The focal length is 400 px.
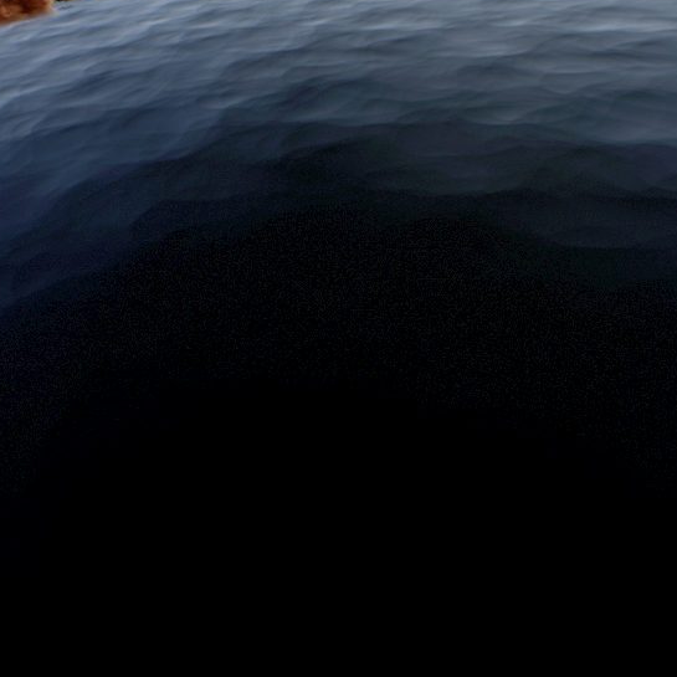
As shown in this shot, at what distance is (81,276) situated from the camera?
1885cm

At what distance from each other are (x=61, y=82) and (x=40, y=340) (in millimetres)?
32385

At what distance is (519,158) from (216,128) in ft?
65.2

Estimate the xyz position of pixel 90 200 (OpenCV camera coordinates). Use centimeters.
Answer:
(-1401, -794, 2291)

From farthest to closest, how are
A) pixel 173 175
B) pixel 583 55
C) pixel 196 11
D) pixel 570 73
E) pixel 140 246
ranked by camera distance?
pixel 196 11, pixel 583 55, pixel 570 73, pixel 173 175, pixel 140 246

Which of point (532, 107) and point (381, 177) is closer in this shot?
point (381, 177)

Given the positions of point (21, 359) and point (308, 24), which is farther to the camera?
point (308, 24)

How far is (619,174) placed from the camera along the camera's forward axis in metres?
19.5

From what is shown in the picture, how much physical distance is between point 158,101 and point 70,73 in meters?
13.5

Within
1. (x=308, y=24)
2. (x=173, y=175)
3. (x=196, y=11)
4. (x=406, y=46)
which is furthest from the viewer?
(x=196, y=11)

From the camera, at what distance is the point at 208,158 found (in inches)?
971

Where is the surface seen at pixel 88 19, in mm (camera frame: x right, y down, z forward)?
(-31218, -40344, 49531)

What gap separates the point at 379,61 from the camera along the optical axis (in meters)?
32.2

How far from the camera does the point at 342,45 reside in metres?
35.5

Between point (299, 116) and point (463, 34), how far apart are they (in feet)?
67.2

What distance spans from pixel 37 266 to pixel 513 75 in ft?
109

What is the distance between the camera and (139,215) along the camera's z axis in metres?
21.4

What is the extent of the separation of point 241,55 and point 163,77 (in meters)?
7.44

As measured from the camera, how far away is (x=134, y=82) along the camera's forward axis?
112ft

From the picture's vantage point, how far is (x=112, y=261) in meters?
19.3

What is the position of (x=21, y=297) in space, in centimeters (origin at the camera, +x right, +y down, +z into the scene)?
(-1403, -193, 1837)

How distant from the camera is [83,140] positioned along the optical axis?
27.8 m
